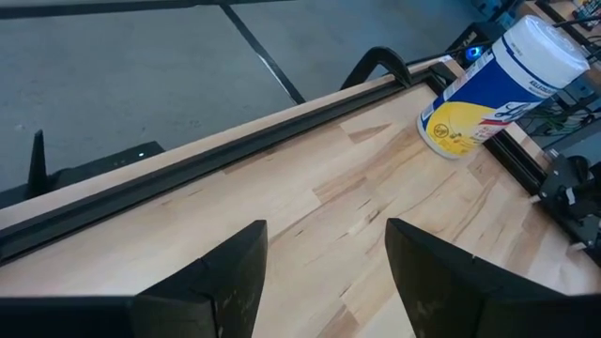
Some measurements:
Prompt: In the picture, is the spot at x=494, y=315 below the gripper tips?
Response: yes

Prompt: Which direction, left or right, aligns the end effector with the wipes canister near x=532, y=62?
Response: right

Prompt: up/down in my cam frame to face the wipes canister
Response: up

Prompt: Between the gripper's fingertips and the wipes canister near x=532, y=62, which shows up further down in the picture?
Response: the gripper's fingertips

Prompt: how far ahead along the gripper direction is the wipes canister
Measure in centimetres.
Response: 31.2cm

